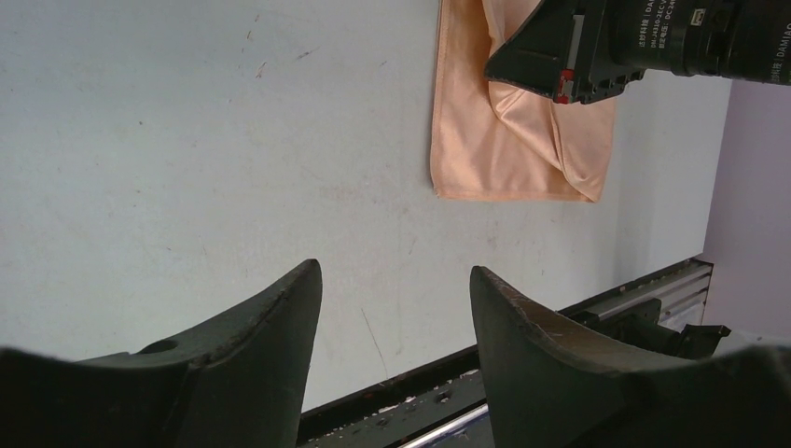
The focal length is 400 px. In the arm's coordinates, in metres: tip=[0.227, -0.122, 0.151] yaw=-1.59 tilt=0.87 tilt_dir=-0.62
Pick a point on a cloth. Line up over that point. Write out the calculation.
Cloth: pixel (520, 147)
Where the gripper would land: (274, 217)
Offset right in the picture ≈ 0.239 m
Offset up in the picture ≈ 0.046 m
Picture right, in the arm's axes = (cos(yaw), sin(yaw)) = (cos(-1.59), sin(-1.59)) = (-0.019, -1.000)
Picture up, in the arm's axes = (-sin(yaw), cos(yaw)) = (1.000, -0.019)
Move = offset right * picture right + offset up * picture up = 0.239 * (-0.019, -1.000) + 0.046 * (1.000, -0.019) = (0.041, -0.240) m
New position = tip + move = (0.227, -0.122) + (0.041, -0.240) = (0.268, -0.362) m
Distance to move = sqrt(0.041^2 + (-0.240)^2) = 0.243 m
Lined up before the move (within 0.02 m)? 0.243 >= 0.02, so no
